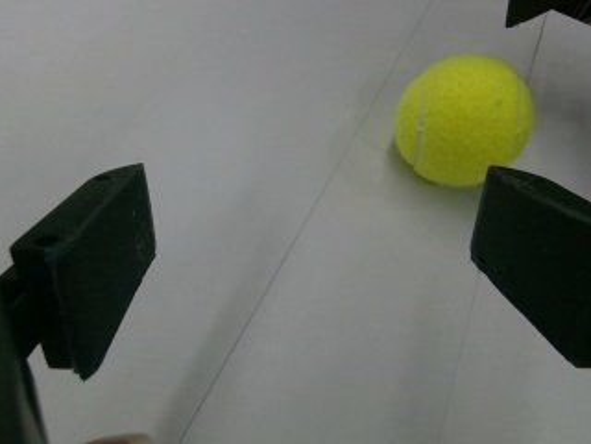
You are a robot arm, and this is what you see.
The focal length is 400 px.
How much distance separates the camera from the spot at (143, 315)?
0.162 m from the camera.
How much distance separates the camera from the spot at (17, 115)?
0.196 m from the camera.
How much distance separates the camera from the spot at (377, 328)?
0.181 m from the camera.
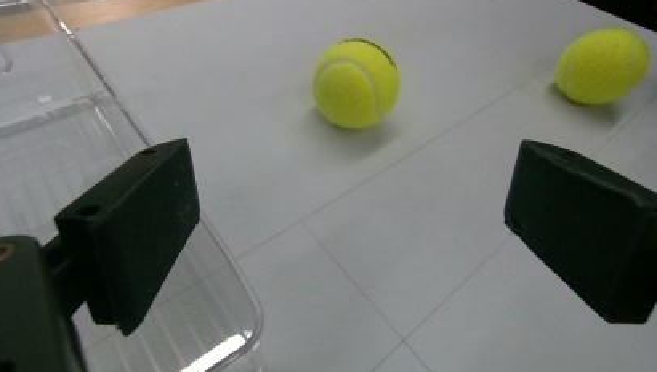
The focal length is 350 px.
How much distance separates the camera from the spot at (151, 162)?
0.079 m from the camera.
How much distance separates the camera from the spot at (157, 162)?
0.079 m from the camera.
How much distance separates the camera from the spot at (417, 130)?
0.286 m from the camera.
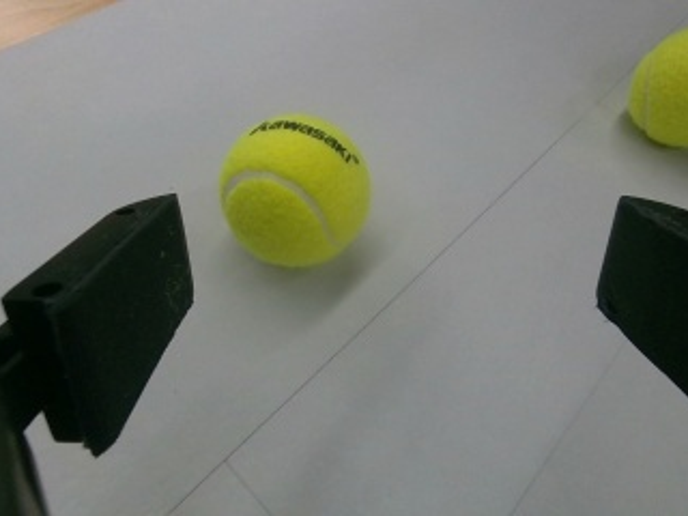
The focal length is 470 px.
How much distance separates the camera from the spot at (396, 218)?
0.242 m from the camera.
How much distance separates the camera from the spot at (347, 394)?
0.193 m from the camera.
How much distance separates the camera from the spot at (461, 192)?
0.254 m from the camera.
